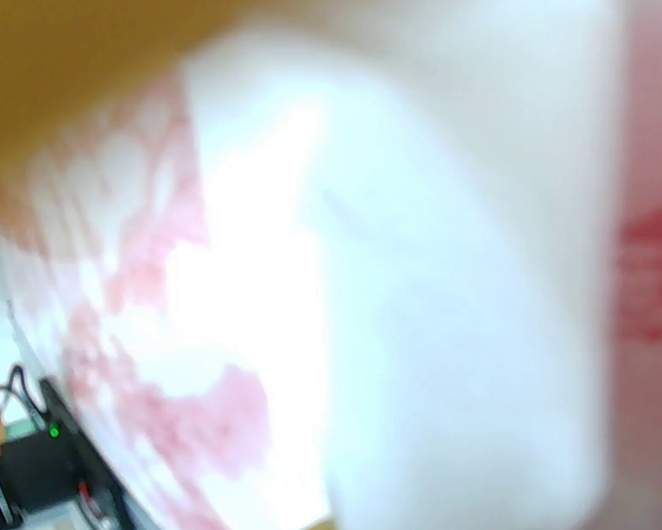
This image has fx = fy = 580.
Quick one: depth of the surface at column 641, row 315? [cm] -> The surface at column 641, row 315 sits about 6.0 centimetres away.
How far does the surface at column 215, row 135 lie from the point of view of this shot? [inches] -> I'd say 4.9 inches.
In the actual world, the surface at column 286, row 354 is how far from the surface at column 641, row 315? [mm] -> I get 77 millimetres.
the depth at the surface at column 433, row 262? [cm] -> Depth: 8.0 centimetres.
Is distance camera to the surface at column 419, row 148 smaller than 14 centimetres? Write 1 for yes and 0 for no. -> 1
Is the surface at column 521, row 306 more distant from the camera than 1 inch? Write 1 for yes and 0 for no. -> 1
